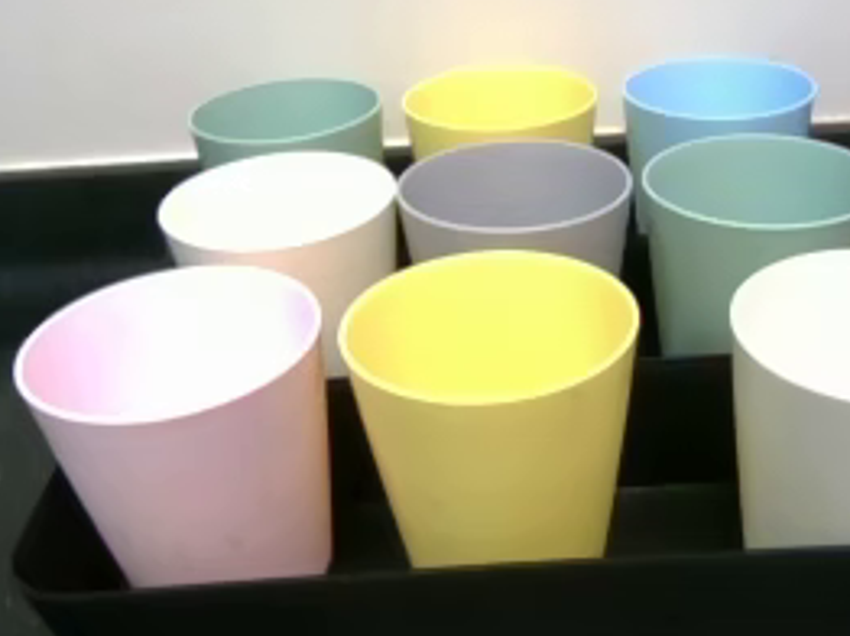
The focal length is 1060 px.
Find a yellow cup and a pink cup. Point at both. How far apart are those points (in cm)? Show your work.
Yellow cup: at (485, 339), depth ≈ 30.4 cm
Pink cup: at (167, 371), depth ≈ 30.0 cm
Offset in the image plane ≈ 9.1 cm
Depth offset = 30.4 - 30.0 = 0.4 cm
Distance = √(offset in the image plane² + depth offset²) = √(9.1² + 0.4²) = 9.1 cm
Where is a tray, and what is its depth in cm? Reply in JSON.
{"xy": [679, 595], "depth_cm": 27.2}
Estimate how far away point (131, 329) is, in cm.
29.4
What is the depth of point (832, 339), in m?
0.302
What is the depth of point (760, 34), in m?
0.484
